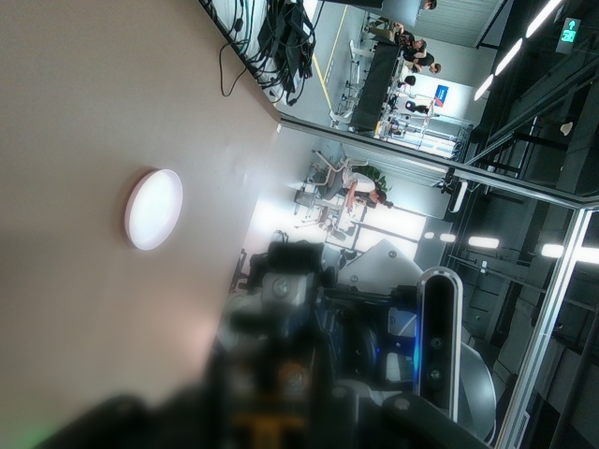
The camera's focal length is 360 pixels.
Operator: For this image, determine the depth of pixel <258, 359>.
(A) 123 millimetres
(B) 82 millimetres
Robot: A
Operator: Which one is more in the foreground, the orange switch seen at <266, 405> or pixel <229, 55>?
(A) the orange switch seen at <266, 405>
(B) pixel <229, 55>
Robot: A
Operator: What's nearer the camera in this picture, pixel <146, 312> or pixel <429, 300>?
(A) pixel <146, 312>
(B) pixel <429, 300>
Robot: B
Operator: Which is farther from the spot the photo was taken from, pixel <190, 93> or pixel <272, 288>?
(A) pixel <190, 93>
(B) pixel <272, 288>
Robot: A
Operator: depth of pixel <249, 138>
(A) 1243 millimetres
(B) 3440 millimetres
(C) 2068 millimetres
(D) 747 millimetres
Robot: A
